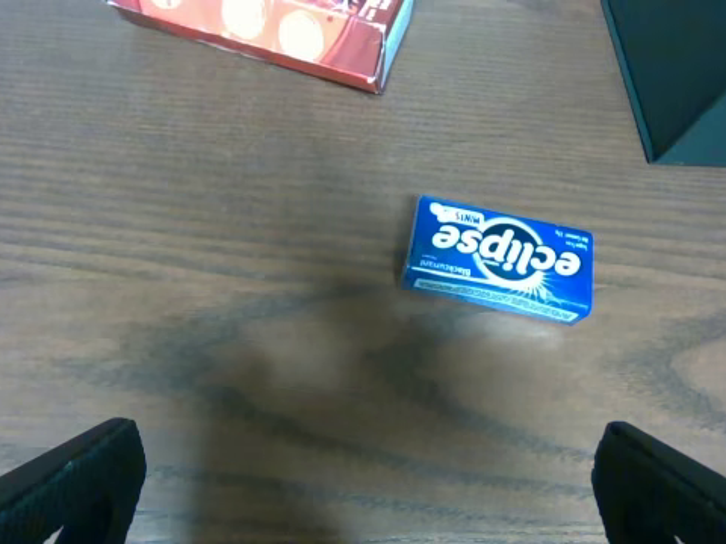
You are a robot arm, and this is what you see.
Determine the lateral and vertical displacement of the end effector required to align it with the red snack box near [328, 38] in the gripper's frame.
Answer: Left: 1.7 cm, up: 7.0 cm
Am I, at my fingertips, closer than 8.8 cm to the blue mint box near [501, 262]?
Answer: Nope
Along the approach vector, what's the offset from the TCP to the red snack box near [328, 38]?
Answer: 18.1 cm
